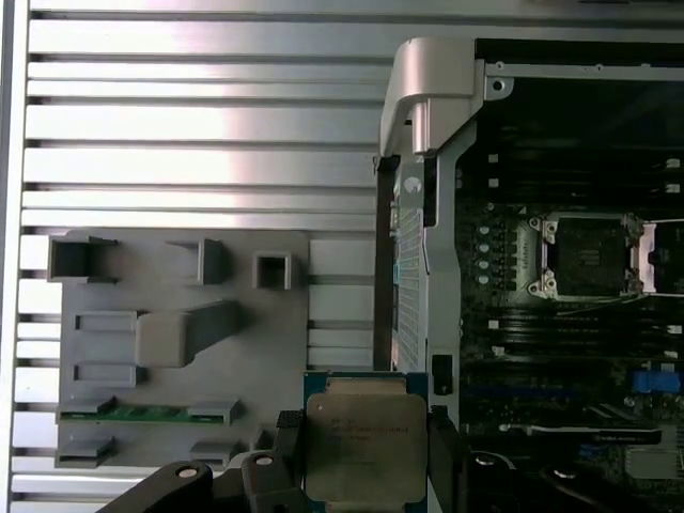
[request] At what distance from the camera does the spot at x=70, y=219 appear?
A. 72.4 cm
B. 20.3 cm
C. 10.8 cm
D. 38.3 cm
[reply] D
[request] Compute the norm of the vector from the cpu located at x=362, y=432 to the spot at x=652, y=78.
A. 15.5 cm
B. 22.1 cm
C. 31.4 cm
D. 10.9 cm
[reply] B
[request] For this image, determine the depth of the grey fixture plate located at x=182, y=342.
A. 33.6 cm
B. 23.3 cm
C. 16.1 cm
[reply] B
[request] I want to know how far the spot at x=652, y=78 is from the camera.
A. 12.5 cm
B. 7.4 cm
C. 21.0 cm
[reply] C
[request] Pick the farther one: the green memory stick located at x=139, y=412 or the cpu located at x=362, y=432.
A. the cpu
B. the green memory stick
[reply] B
[request] The spot at x=392, y=269 and the spot at x=630, y=84: which of them is farther from the lens?
A. the spot at x=392, y=269
B. the spot at x=630, y=84
[reply] A
[request] What's the depth to the spot at x=637, y=246?
A. 21.0 cm
B. 34.9 cm
[reply] B
[request] Work out how far the green memory stick located at x=139, y=412 is from the grey fixture plate located at x=182, y=342.
A. 16.9 cm
B. 29.0 cm
[reply] A
